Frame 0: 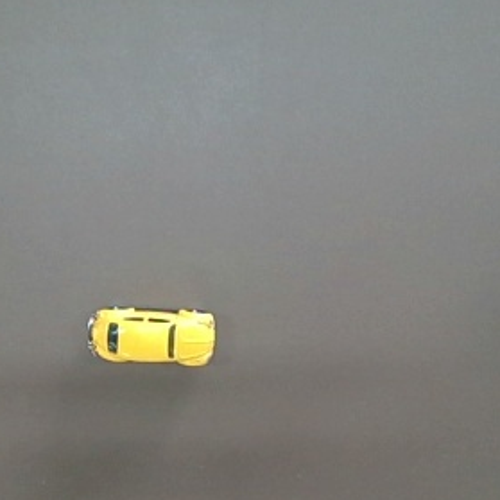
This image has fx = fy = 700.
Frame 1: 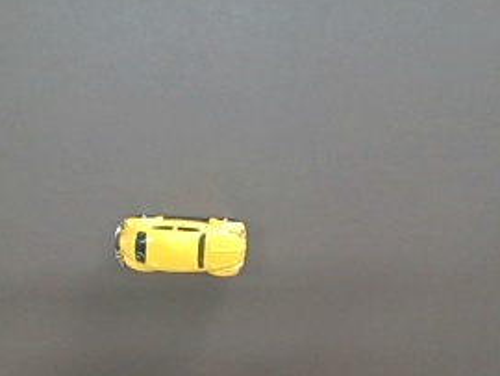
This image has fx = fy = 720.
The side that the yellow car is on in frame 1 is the left.
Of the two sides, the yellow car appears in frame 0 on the left.
